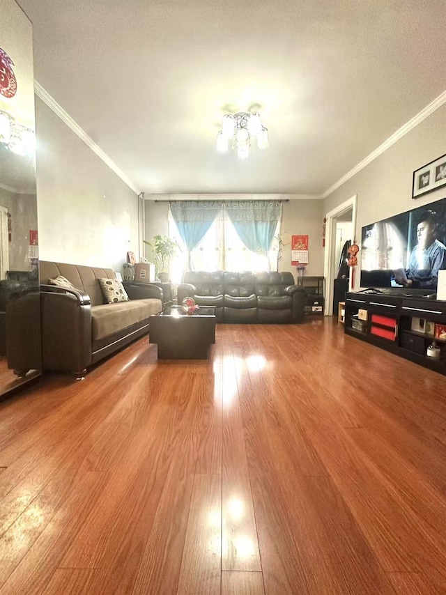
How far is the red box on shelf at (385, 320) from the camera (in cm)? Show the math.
Edges: (371, 317), (396, 324)
True span ~ 28.4 cm
Span in the image = sqrt((396 - 371)**2 + (324 - 317)**2) = 26 px
Focal length ~ 260 px
Distance from the camera = focal length * true span / span in the image = 260 * 28.4 / 26 = 284.0 cm
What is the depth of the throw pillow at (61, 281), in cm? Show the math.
Edges: (48, 280), (74, 286)
True span ~ 25.6 cm
Span in the image = sqrt((74 - 48)**2 + (286 - 280)**2) = 27 px
Distance from the camera = focal length * true span / span in the image = 260 * 25.6 / 27 = 246.5 cm
